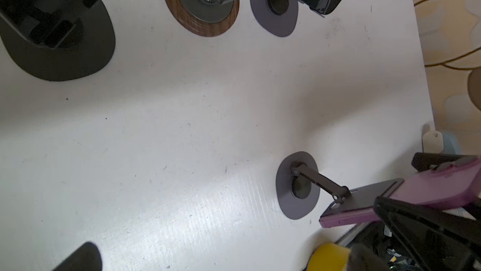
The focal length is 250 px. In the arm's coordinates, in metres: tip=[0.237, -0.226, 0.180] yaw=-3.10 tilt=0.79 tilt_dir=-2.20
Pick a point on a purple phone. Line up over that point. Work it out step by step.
Purple phone: at (443, 188)
Where the gripper would land: (132, 193)
Gap right in the image ≈ 0.196 m
Gap up in the image ≈ 0.010 m
Image right, in the arm's axes = (cos(yaw), sin(yaw)) = (cos(-3.10), sin(-3.10)) = (-0.999, -0.042)
Image up, in the arm's axes = (-sin(yaw), cos(yaw)) = (0.042, -0.999)
Move = gap right * image right + gap up * image up = 0.196 * (-0.999, -0.042) + 0.010 * (0.042, -0.999) = (-0.195, -0.018) m
Target = tip + move = (0.237, -0.226) + (-0.195, -0.018) = (0.042, -0.244) m
Length of the move = sqrt((-0.195)^2 + (-0.018)^2) = 0.196 m
Already lined up (within 0.02 m)? 0.196 >= 0.02, so no
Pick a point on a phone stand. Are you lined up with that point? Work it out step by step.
Phone stand: at (207, 15)
Where the gripper would land: (132, 193)
Gap right in the image ≈ 0.065 m
Gap up in the image ≈ 0.171 m
Image right, in the arm's axes = (cos(yaw), sin(yaw)) = (cos(-3.10), sin(-3.10)) = (-0.999, -0.042)
Image up, in the arm's axes = (-sin(yaw), cos(yaw)) = (0.042, -0.999)
Move = gap right * image right + gap up * image up = 0.065 * (-0.999, -0.042) + 0.171 * (0.042, -0.999) = (-0.058, -0.174) m
Target = tip + move = (0.237, -0.226) + (-0.058, -0.174) = (0.179, -0.400) m
Length of the move = sqrt((-0.058)^2 + (-0.174)^2) = 0.183 m
Lined up (within 0.02 m)? 0.183 >= 0.02, so no
